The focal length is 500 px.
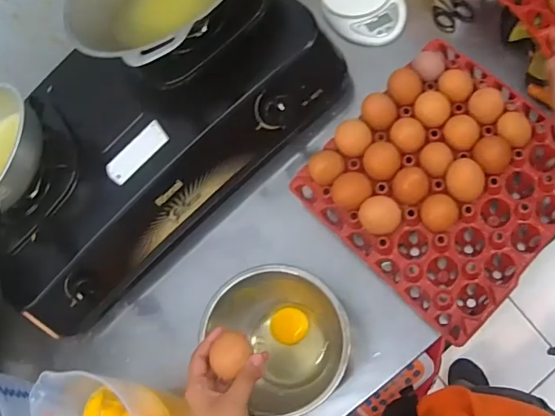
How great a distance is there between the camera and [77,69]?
0.716m

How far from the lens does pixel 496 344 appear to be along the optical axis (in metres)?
1.302

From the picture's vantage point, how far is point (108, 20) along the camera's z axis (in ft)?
2.069

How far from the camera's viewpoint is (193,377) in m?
0.481

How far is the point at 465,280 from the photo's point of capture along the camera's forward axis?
0.532 meters

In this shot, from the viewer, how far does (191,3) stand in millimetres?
690

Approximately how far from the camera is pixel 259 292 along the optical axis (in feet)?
1.937

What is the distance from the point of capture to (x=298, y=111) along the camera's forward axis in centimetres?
65.2
